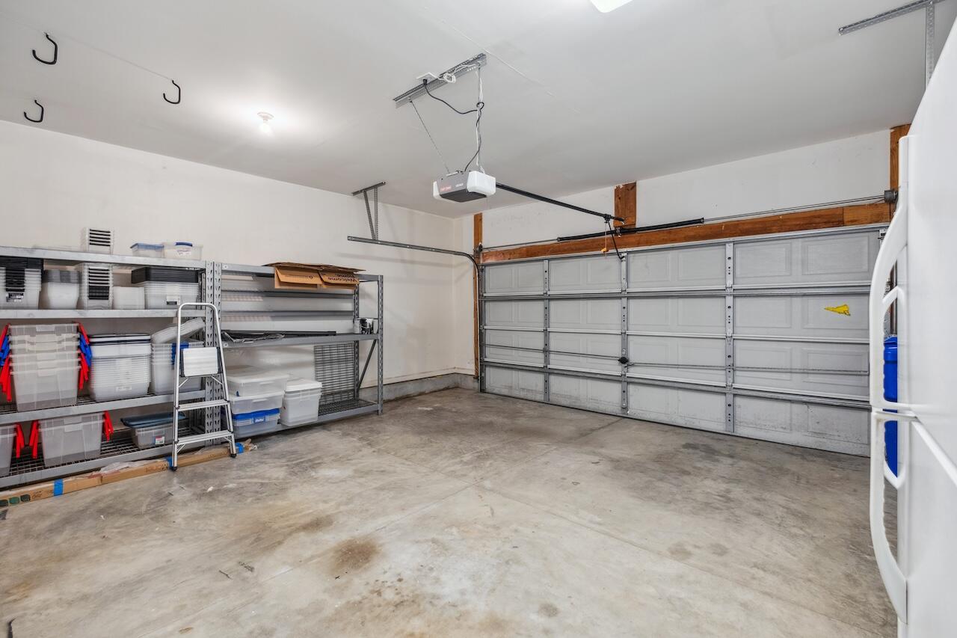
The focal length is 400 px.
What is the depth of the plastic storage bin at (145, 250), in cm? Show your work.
Edges: (130, 249), (163, 251)
Real size ≈ 31.0 cm
Apparent size = √((163 − 130)² + (251 − 249)²) = 33 px
Distance from the camera = focal length × real size / apparent size = 400 × 31.0 / 33 = 375.8 cm
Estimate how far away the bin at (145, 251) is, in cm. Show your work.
Edges: (130, 248), (164, 249)
Real size ≈ 31.7 cm
Apparent size = √((164 − 130)² + (249 − 248)²) = 34 px
Distance from the camera = focal length × real size / apparent size = 400 × 31.7 / 34 = 372.9 cm
